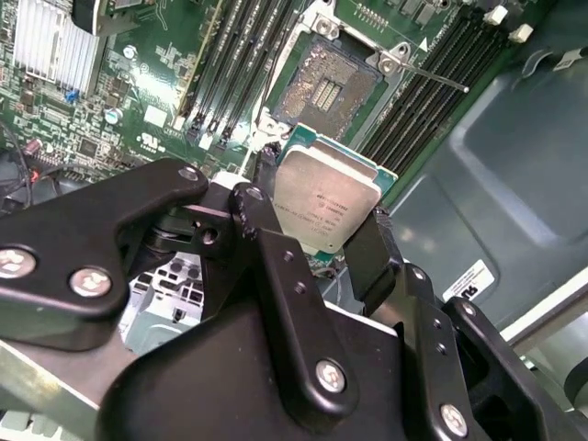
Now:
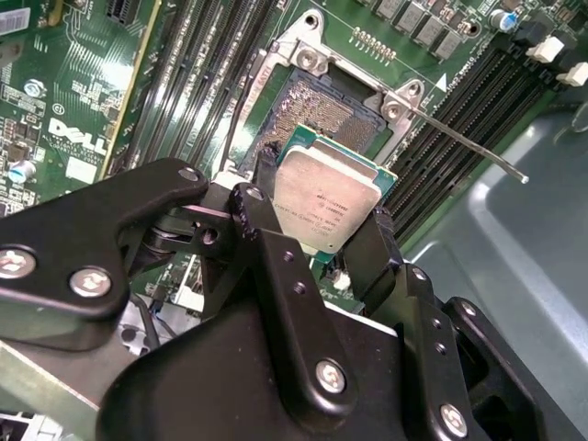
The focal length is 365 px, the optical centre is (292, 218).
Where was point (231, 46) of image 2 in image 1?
[270, 19]
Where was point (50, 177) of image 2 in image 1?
[132, 121]
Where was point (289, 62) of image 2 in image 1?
[311, 30]
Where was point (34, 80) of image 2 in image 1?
[130, 46]
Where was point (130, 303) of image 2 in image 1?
hidden
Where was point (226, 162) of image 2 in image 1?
[263, 109]
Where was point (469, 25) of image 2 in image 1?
[441, 0]
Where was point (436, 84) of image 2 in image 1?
[420, 46]
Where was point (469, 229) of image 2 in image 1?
[449, 160]
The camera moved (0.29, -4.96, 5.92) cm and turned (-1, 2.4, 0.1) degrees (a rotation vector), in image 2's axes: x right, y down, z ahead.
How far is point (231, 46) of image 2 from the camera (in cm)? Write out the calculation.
Match in image 1: (270, 19)
Lens distortion: small
With the camera's turn undone = (270, 19) rotated by (1, -2.4, -0.1) degrees = (254, 10)
Parallax in y = 10 - 46 = -36 px
Pixels from centre = 10 - 218 = -208 px
Depth = (focal length * move down - pixels from centre * move ahead) / parallax = (365 * (-4.96) - (-208) * 5.92) / (-36) = (-1810.4 - (-1231.36)) / (-36) = -579.04 / (-36) = 16.1 cm
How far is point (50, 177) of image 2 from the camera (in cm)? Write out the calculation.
Match in image 1: (132, 121)
Lens distortion: small
With the camera's turn undone = (132, 121) rotated by (1, -2.4, -0.1) degrees = (112, 112)
Parallax in y = 112 - 177 = -65 px
Pixels from centre = 112 - 218 = -106 px
Depth = (focal length * move down - pixels from centre * move ahead) / parallax = (365 * (-4.96) - (-106) * 5.92) / (-65) = (-1810.4 - (-627.52)) / (-65) = -1182.88 / (-65) = 18.2 cm
